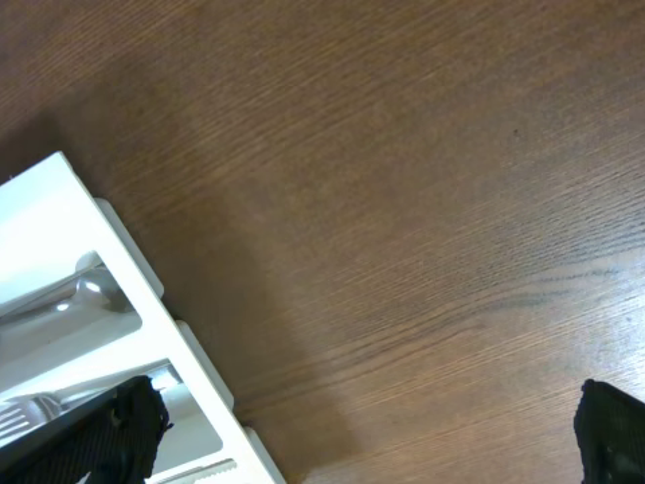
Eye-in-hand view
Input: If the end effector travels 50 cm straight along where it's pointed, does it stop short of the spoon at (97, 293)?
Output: No.
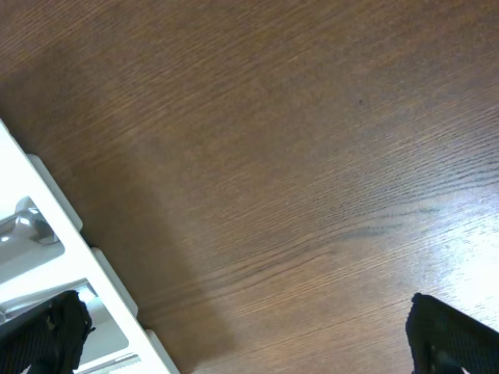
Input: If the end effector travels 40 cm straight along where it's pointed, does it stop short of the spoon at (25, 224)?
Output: No.
